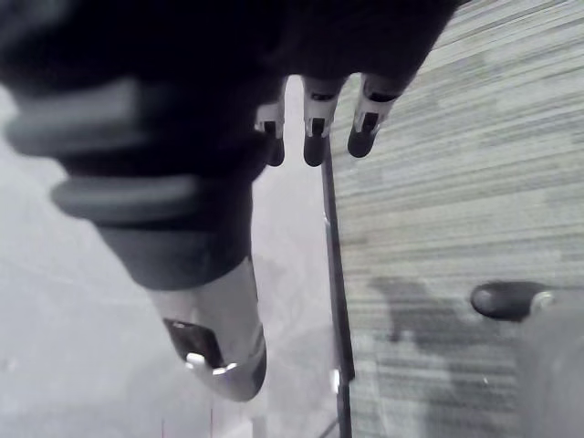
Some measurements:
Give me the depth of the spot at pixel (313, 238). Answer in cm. 56.2 cm
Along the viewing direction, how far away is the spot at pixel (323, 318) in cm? 53.1 cm
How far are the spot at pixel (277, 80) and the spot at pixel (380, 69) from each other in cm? 4.0 cm
